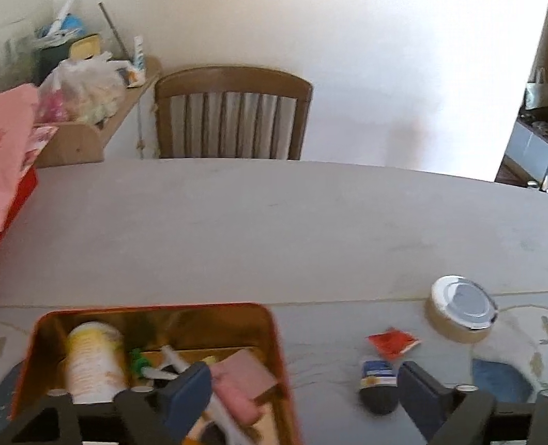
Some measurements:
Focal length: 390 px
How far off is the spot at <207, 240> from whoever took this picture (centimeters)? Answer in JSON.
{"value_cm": 44.2}

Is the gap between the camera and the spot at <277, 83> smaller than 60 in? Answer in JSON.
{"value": true}

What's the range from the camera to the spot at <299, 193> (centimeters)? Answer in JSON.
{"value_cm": 54.0}

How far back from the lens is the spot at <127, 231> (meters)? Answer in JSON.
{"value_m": 0.446}

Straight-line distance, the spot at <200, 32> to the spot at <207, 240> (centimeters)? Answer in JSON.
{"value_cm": 86.1}

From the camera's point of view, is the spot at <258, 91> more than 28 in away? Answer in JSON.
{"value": true}

